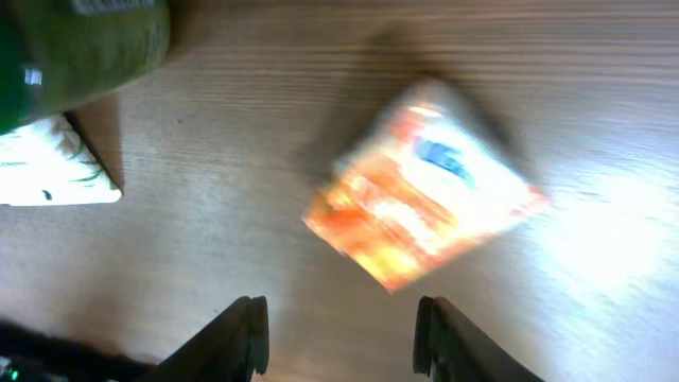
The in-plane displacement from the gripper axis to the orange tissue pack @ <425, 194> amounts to 3.0 centimeters right and 2.2 centimeters up.
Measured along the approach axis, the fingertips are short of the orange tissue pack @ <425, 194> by 3.2 centimeters.
